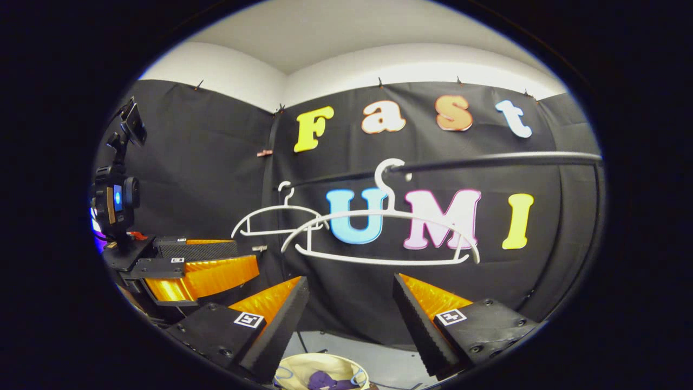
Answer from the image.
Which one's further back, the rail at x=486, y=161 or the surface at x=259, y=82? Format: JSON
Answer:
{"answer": "surface at x=259, y=82"}
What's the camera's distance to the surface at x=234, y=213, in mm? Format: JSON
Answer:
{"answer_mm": 865}
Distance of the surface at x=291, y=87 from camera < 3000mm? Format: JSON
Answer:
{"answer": true}
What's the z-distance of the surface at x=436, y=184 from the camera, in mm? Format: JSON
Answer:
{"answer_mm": 674}
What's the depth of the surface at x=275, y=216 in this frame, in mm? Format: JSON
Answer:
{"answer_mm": 935}
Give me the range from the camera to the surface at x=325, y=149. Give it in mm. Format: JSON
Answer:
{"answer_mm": 907}
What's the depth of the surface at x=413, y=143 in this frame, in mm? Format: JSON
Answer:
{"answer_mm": 730}
